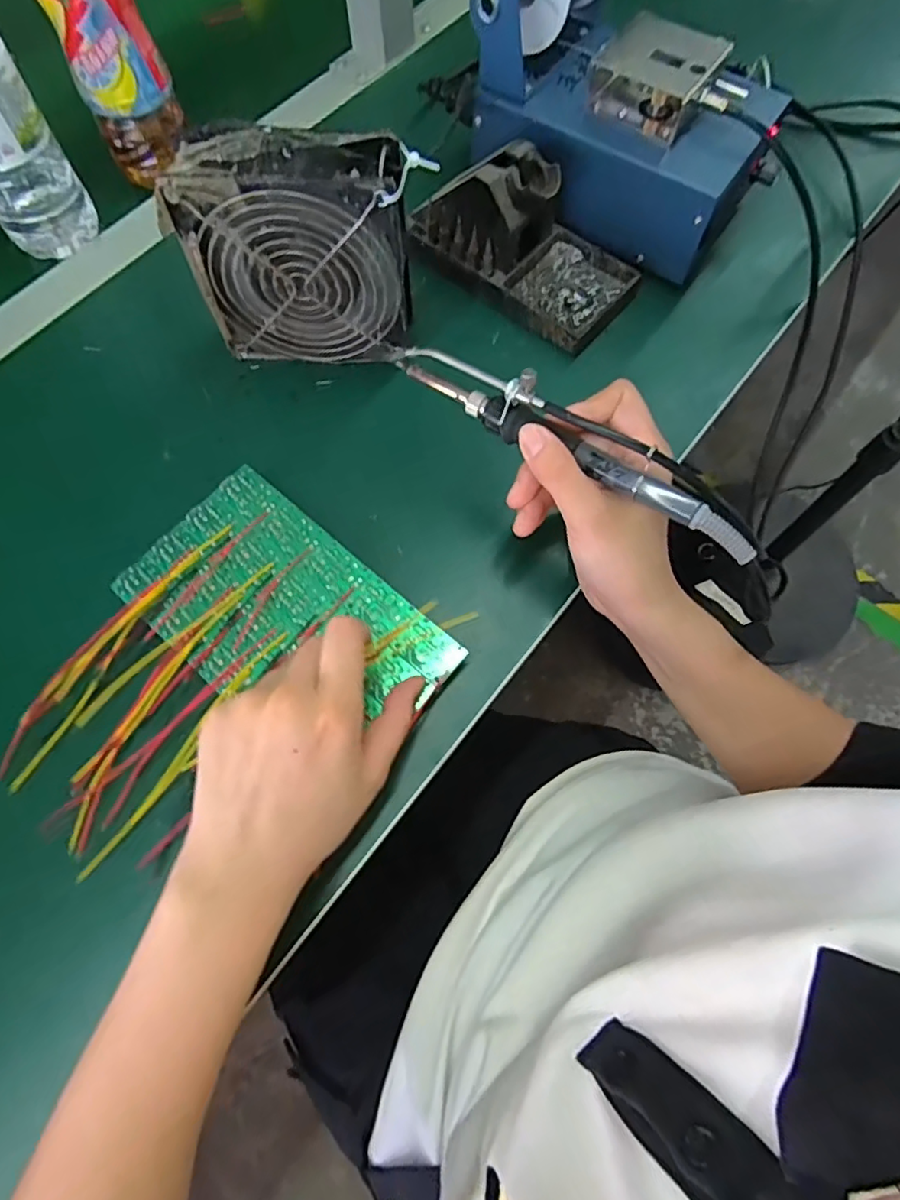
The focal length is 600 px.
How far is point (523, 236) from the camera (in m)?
0.36
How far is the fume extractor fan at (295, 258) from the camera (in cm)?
35.4
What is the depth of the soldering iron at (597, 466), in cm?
29.3
